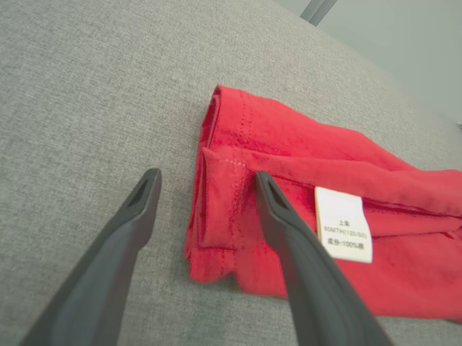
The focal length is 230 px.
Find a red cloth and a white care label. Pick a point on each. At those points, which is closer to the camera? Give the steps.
Red cloth: pixel (434, 277), depth ~ 14.1 cm
White care label: pixel (345, 236), depth ~ 10.4 cm
Comparison: 10.4 < 14.1
Closer: white care label
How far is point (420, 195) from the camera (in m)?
0.133
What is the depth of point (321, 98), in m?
0.206
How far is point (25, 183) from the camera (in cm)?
9.5
